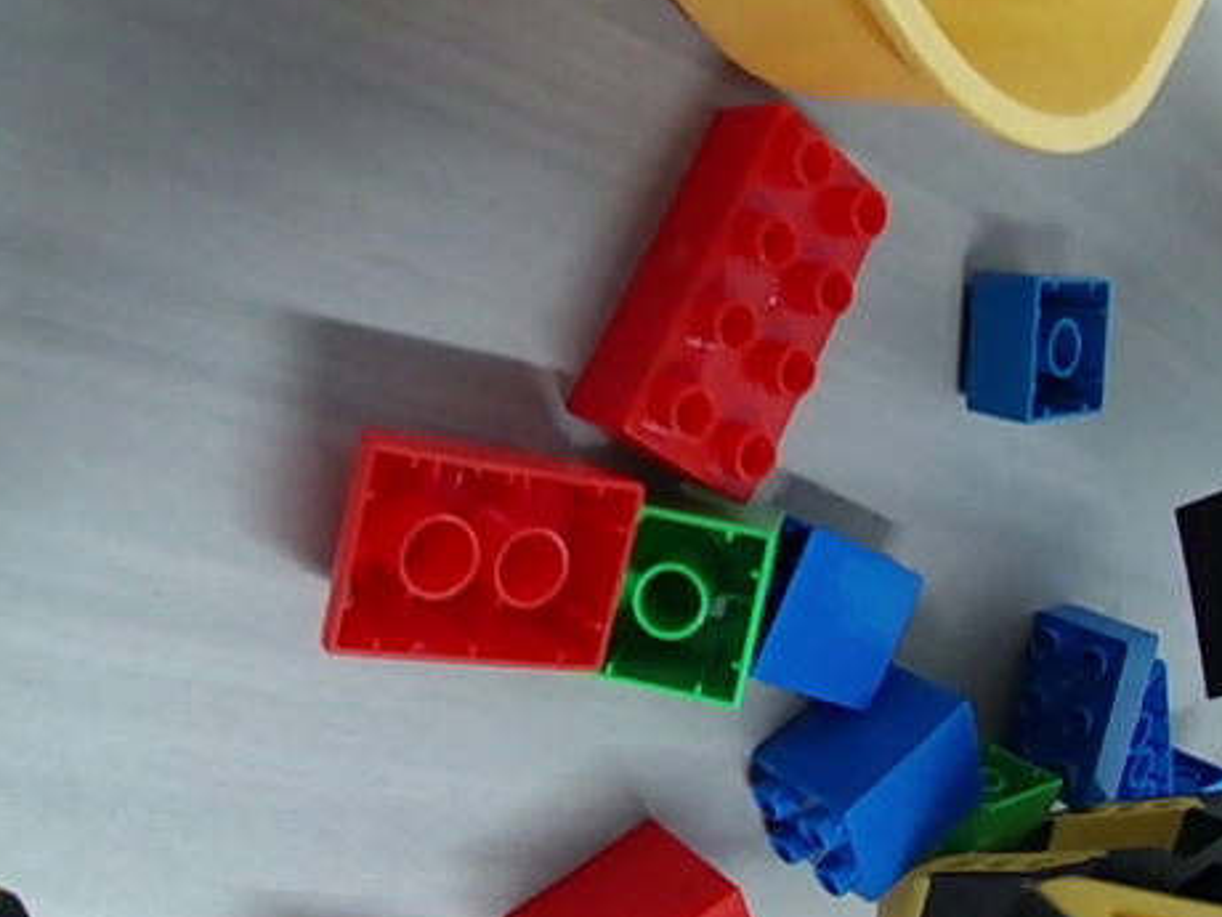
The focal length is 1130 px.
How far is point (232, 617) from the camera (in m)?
0.175
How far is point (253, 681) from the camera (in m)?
0.179
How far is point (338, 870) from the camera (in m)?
0.192
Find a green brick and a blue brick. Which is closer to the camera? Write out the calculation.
Green brick: pixel (699, 572), depth: about 18.8 cm
Blue brick: pixel (856, 790), depth: about 21.0 cm
Compare the depths: 18.8 < 21.0
Closer: green brick
